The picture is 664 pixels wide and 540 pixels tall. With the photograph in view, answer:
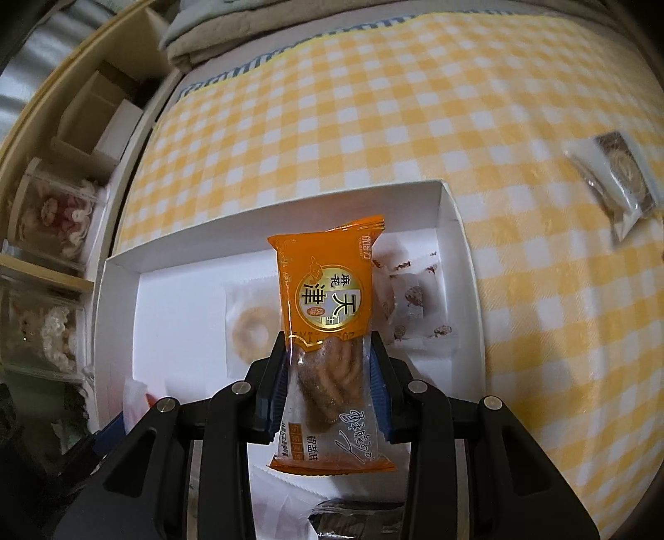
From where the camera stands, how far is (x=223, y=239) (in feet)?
0.538

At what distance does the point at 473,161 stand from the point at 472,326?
0.388ft

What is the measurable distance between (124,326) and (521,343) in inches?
13.62

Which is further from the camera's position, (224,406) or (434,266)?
(434,266)

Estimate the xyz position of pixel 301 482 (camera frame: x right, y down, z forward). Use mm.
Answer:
(-17, 138, 126)

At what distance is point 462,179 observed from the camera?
0.484 feet

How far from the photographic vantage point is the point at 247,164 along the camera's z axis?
0.720 ft

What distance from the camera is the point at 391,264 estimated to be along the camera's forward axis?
0.454 ft

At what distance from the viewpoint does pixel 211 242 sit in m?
0.168

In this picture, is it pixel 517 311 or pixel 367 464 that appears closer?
pixel 367 464

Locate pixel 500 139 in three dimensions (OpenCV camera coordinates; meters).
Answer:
(0.128, -0.098, 0.138)

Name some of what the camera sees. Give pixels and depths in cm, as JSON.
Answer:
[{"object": "yellow checked cloth", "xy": [415, 104], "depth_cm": 17.3}, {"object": "orange twist-snack packet", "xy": [327, 332], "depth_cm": 10.7}, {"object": "patterned white wrapper", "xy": [415, 298], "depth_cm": 12.7}]

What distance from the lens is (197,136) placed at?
0.858ft

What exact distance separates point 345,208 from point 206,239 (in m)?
0.099

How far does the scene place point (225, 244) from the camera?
0.171m

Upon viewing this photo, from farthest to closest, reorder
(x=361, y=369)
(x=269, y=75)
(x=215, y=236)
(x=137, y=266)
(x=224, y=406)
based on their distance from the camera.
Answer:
(x=269, y=75) > (x=137, y=266) > (x=215, y=236) > (x=361, y=369) > (x=224, y=406)

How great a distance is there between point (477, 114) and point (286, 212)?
6.64 inches

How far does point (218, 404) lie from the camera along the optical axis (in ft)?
0.220
